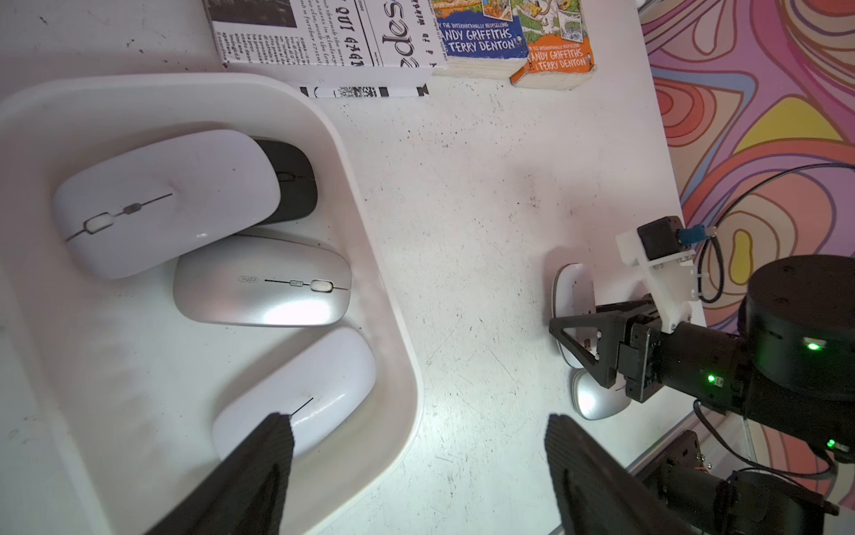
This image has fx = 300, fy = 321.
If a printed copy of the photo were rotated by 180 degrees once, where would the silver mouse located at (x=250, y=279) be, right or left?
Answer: right
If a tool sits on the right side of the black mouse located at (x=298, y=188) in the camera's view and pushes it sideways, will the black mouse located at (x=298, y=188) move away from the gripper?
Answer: yes
